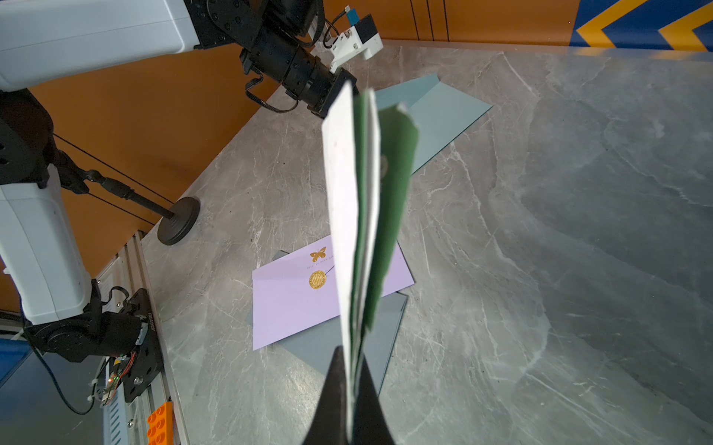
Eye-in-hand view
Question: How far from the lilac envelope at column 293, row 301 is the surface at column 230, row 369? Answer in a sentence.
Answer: The surface at column 230, row 369 and the lilac envelope at column 293, row 301 sit about 130 mm from each other.

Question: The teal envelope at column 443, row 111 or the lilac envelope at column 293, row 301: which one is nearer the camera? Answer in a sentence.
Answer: Comparing how far the teal envelope at column 443, row 111 and the lilac envelope at column 293, row 301 are from the camera, the nearer is the lilac envelope.

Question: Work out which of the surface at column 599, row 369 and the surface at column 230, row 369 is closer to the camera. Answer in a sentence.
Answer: For the surface at column 599, row 369 versus the surface at column 230, row 369, closer to the camera is the surface at column 599, row 369.

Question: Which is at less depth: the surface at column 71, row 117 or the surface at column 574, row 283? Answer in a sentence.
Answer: Out of the surface at column 71, row 117 and the surface at column 574, row 283, closest to the camera is the surface at column 574, row 283.

